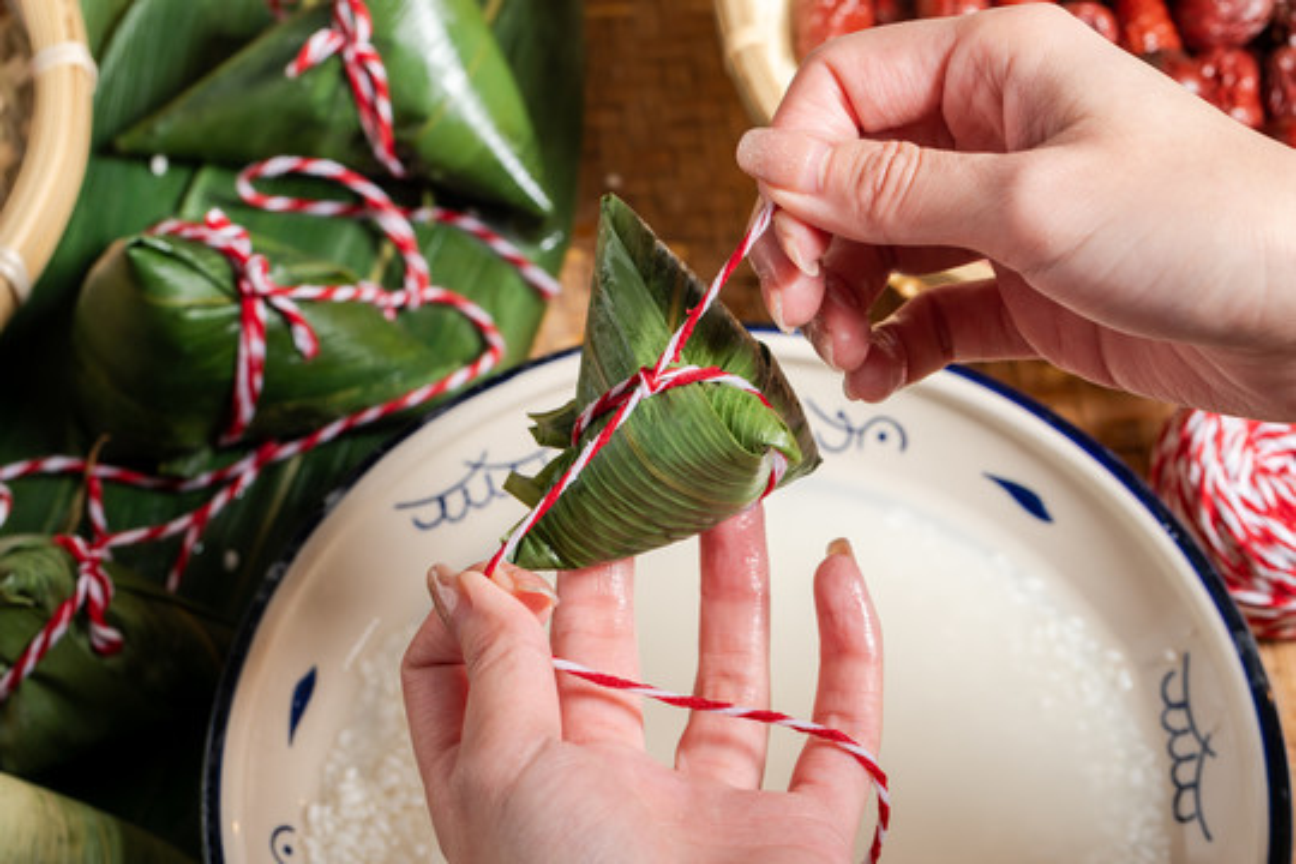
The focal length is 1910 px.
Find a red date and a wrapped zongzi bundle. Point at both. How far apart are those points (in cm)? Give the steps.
Red date: at (1234, 82), depth ~ 50.6 cm
Wrapped zongzi bundle: at (198, 351), depth ~ 46.3 cm
Gap across the image ~ 27.5 cm
Depth gap = 50.6 - 46.3 = 4.3 cm
Distance = sqrt(gap across the image**2 + depth gap**2) = sqrt(27.5**2 + 4.3**2) = 27.8 cm
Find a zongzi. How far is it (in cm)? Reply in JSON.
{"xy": [670, 428], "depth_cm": 36.7}
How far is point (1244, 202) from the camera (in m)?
0.339
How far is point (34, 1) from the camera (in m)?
0.438
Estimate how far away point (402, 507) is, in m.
0.461
